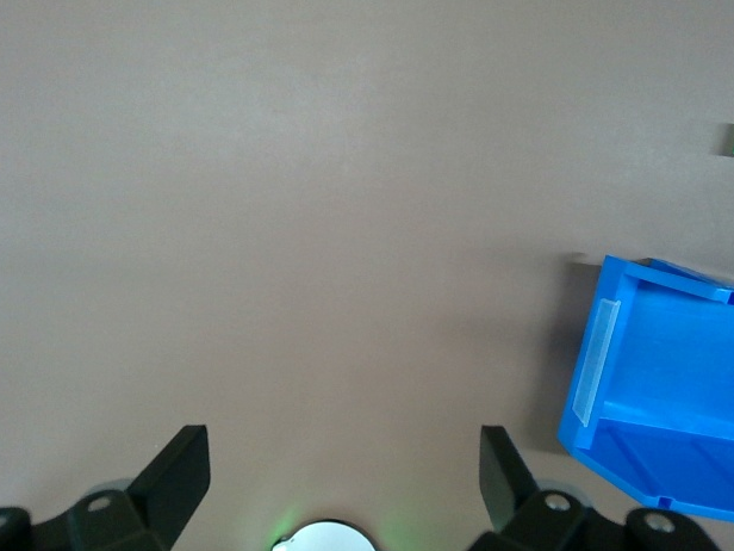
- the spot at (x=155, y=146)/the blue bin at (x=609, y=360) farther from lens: the spot at (x=155, y=146)
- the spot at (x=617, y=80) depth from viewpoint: 20 inches
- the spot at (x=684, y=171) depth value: 21 inches
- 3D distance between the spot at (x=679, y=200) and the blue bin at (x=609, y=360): 8 inches
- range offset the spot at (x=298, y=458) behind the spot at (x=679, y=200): 5 inches
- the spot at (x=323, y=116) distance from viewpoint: 22 inches
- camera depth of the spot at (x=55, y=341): 27 inches
